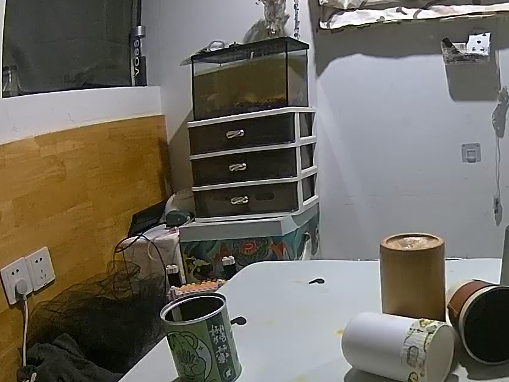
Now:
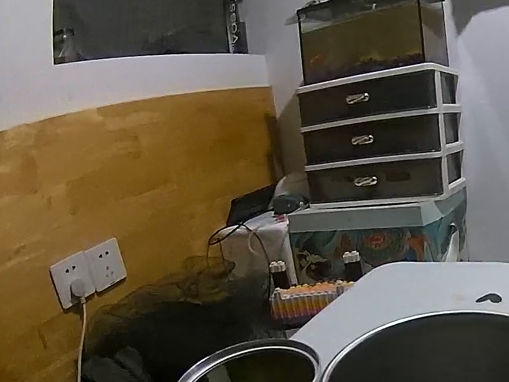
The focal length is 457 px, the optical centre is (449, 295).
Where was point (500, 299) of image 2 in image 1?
[323, 282]
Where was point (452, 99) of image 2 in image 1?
[309, 132]
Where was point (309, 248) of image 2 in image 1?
[195, 254]
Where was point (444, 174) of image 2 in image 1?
[299, 195]
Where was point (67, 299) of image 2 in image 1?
[12, 297]
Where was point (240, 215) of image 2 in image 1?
[139, 227]
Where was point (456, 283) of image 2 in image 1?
[297, 273]
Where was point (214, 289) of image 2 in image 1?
[123, 288]
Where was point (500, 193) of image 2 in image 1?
[346, 207]
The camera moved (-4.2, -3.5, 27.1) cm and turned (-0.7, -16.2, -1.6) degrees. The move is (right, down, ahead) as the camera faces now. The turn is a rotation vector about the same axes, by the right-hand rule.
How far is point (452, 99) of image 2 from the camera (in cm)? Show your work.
Match in image 1: (309, 132)
Lens distortion: too large to triangulate
Estimated depth ≈ 94.6 cm
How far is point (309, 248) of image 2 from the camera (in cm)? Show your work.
Match in image 1: (195, 254)
Lens distortion: too large to triangulate
Estimated depth ≈ 93.5 cm
